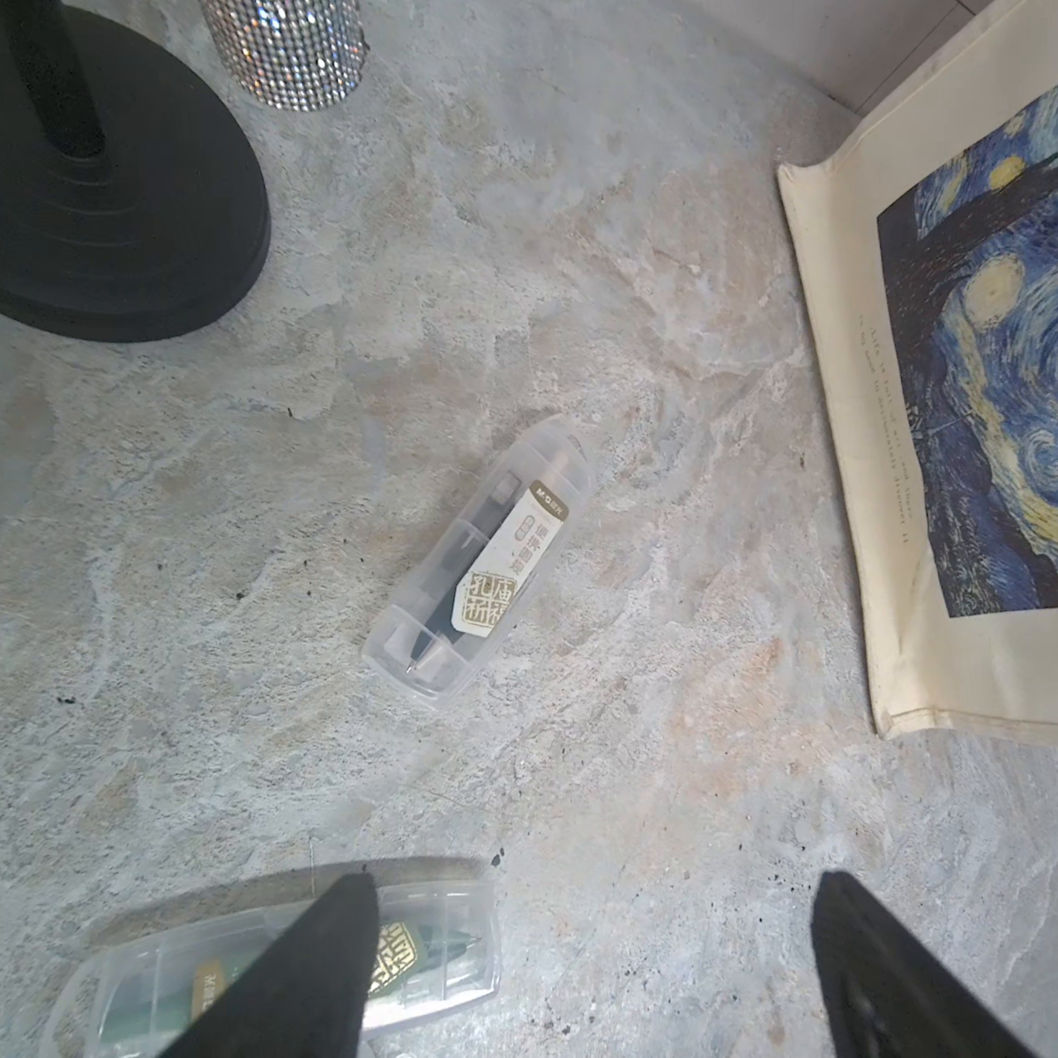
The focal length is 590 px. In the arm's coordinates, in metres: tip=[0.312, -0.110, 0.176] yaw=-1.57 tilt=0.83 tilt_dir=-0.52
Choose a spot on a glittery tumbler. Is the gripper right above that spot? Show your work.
Glittery tumbler: at (293, 46)
Where the gripper would land: (406, 777)
Gap right in the image ~ -0.061 m
Gap up in the image ~ 0.177 m
Image right, in the arm's axes = (cos(yaw), sin(yaw)) = (cos(-1.57), sin(-1.57)) = (0.001, -1.000)
Image up, in the arm's axes = (-sin(yaw), cos(yaw)) = (1.000, 0.001)
Move = gap right * image right + gap up * image up = -0.061 * (0.001, -1.000) + 0.177 * (1.000, 0.001) = (0.177, 0.061) m
New position = tip + move = (0.312, -0.110) + (0.177, 0.061) = (0.489, -0.049) m
Distance to move = sqrt(0.177**2 + 0.061**2) = 0.187 m
Lined up (within 0.02 m)? 0.187 >= 0.02, so no
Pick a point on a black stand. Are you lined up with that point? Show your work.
Black stand: at (63, 167)
Where the gripper would land: (406, 777)
Gap right in the image ~ -0.130 m
Gap up in the image ~ 0.195 m
Image right, in the arm's axes = (cos(yaw), sin(yaw)) = (cos(-1.57), sin(-1.57)) = (0.001, -1.000)
Image up, in the arm's axes = (-sin(yaw), cos(yaw)) = (1.000, 0.001)
Move = gap right * image right + gap up * image up = -0.130 * (0.001, -1.000) + 0.195 * (1.000, 0.001) = (0.195, 0.130) m
New position = tip + move = (0.312, -0.110) + (0.195, 0.130) = (0.507, 0.020) m
Distance to move = sqrt(0.195**2 + 0.130**2) = 0.234 m
Lined up (within 0.02 m)? 0.234 >= 0.02, so no
